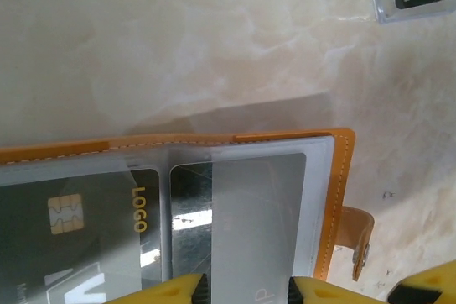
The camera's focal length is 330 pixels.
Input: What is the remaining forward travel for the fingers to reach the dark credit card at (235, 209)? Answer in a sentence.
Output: The along-axis distance from the fingertips to the dark credit card at (235, 209) works out to 1.3 in.
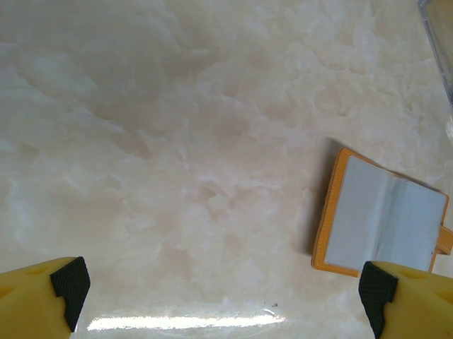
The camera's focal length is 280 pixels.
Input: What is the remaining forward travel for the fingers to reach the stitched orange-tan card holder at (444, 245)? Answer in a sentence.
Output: The along-axis distance from the fingertips to the stitched orange-tan card holder at (444, 245) works out to 5.8 in.
